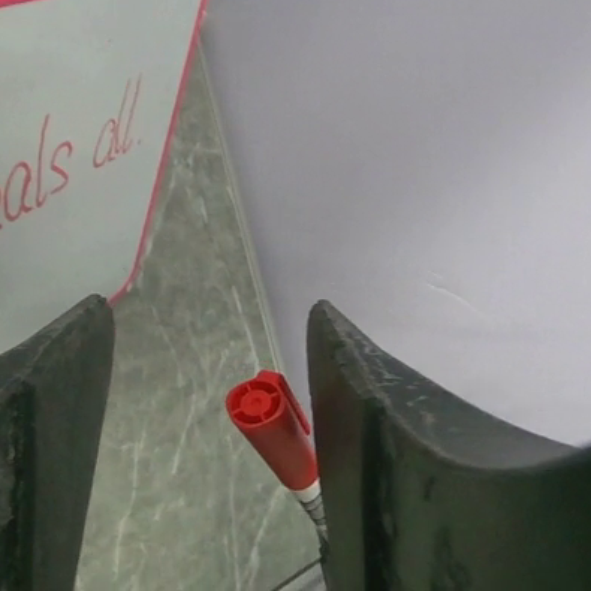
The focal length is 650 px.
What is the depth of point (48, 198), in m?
0.384
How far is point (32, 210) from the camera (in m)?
0.375
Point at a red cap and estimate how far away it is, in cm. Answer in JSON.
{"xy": [265, 412], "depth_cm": 12.9}
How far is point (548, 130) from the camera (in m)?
0.625
